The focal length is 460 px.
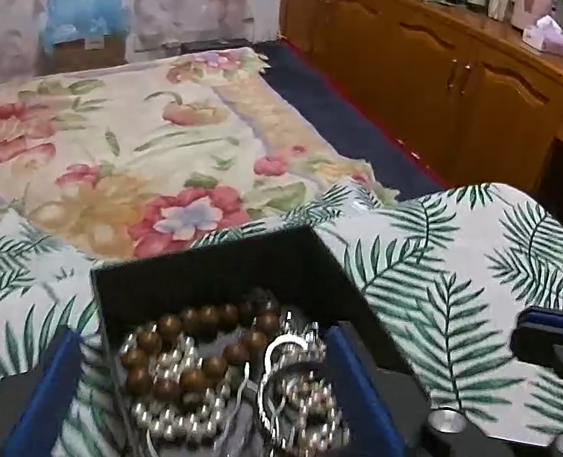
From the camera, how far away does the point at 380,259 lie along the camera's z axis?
0.34 meters

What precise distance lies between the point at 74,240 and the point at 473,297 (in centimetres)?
59.3

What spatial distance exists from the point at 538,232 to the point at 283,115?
32.18 inches

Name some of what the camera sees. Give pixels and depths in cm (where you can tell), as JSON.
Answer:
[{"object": "brown bead bracelet", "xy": [199, 341]}, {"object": "black box", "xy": [206, 258], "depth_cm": 24.6}, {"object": "floral bedspread", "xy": [58, 149], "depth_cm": 89.3}, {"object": "pearl strand", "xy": [177, 415]}]

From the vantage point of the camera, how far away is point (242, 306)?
27.0cm

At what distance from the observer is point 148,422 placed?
202 mm

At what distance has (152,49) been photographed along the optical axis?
193.4 cm

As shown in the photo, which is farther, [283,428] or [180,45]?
[180,45]

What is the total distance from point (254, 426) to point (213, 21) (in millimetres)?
2086

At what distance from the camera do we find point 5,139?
35.45 inches

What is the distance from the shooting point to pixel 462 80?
1.39m

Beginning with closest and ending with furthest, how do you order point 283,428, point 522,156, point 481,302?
point 283,428, point 481,302, point 522,156

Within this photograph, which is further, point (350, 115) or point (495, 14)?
point (495, 14)

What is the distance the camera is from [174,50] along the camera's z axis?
197.6cm

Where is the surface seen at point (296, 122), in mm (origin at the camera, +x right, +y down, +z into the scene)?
(40, -256, 1100)

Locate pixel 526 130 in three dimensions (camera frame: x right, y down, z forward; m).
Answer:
(0.754, -0.284, 1.229)

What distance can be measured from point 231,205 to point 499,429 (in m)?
0.62

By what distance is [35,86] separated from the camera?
3.593 ft
